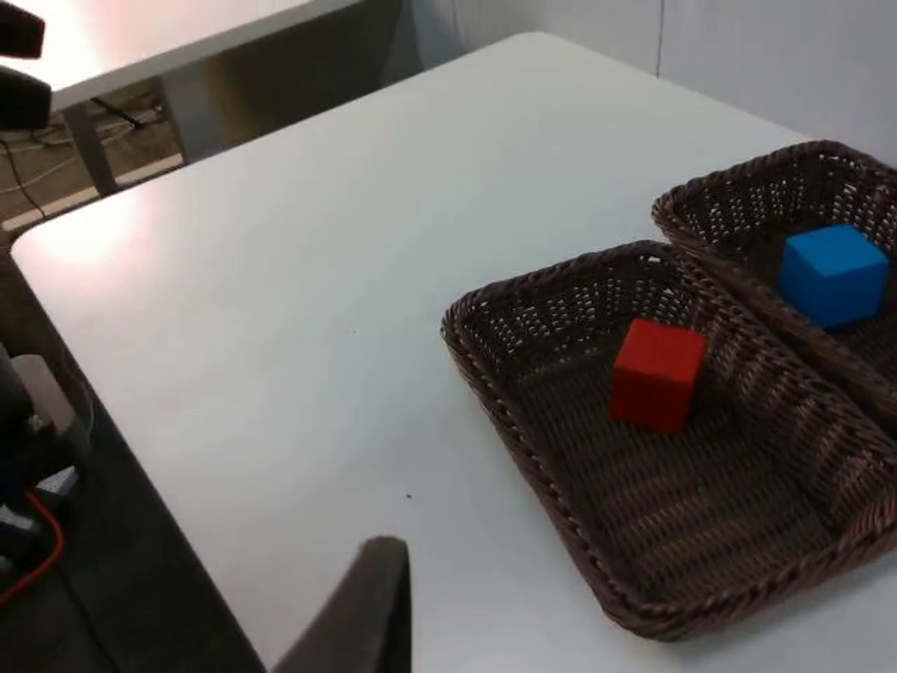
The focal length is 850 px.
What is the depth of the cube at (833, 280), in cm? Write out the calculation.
True size ≈ 7.3 cm
Opposite edges: (833, 226), (833, 327)
Size in pixels = 327 − 226 = 101 px
Distance = focal length × true size ÷ size in pixels = 850 × 7.3 ÷ 101 = 61.4 cm
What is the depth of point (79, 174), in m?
2.526
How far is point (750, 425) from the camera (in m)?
0.560
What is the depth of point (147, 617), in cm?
137.4
